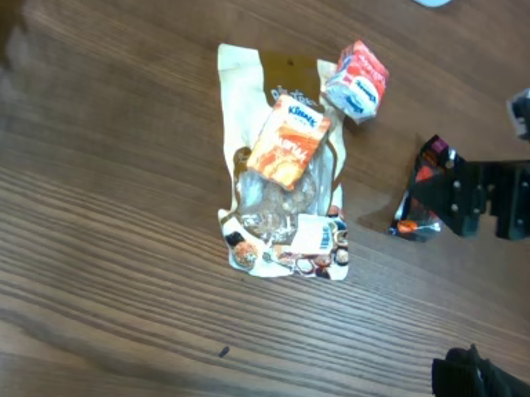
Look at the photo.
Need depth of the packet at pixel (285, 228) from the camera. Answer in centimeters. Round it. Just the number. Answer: 43
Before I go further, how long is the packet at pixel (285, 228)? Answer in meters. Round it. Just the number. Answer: 0.22
